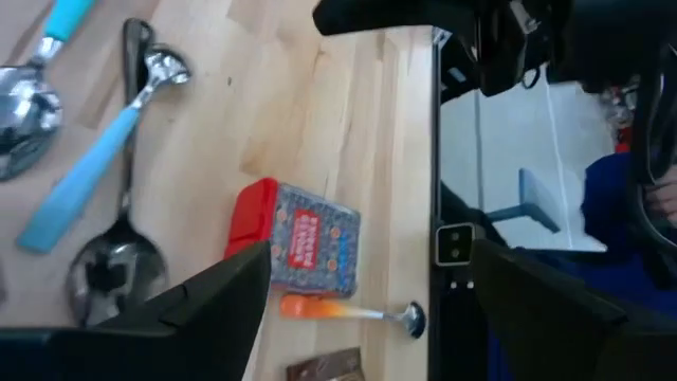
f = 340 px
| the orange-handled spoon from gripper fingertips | 180 millimetres |
